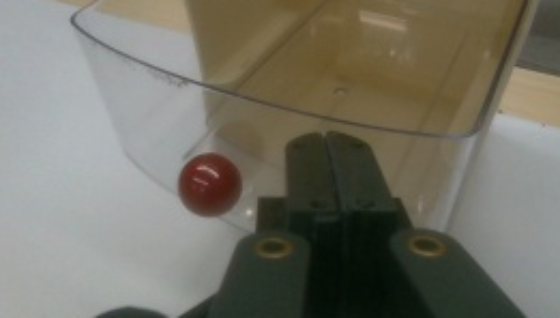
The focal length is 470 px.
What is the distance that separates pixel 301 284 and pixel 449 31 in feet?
0.877

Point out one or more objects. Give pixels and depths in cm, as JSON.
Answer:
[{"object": "red knob", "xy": [211, 183], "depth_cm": 13.9}]

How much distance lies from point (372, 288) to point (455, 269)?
0.061ft

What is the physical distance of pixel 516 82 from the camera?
39.9 cm

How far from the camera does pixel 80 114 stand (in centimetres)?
36.7

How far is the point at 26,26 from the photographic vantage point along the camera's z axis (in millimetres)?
463

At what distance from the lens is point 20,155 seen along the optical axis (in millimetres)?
338

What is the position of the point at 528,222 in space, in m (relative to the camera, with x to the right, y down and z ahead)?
(0.148, 0.037, 0.277)

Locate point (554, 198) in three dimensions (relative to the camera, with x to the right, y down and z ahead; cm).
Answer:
(17.0, 2.4, 28.8)

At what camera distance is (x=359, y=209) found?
0.259 feet

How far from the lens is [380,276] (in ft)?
0.253

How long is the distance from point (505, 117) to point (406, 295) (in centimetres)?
31.7

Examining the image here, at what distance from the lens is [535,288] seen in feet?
0.817

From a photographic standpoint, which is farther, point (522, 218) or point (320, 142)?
point (522, 218)

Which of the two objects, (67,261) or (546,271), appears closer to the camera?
(546,271)

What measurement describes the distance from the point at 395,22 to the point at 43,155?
0.870ft

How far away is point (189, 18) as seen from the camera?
18.8 cm

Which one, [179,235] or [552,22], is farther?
[552,22]
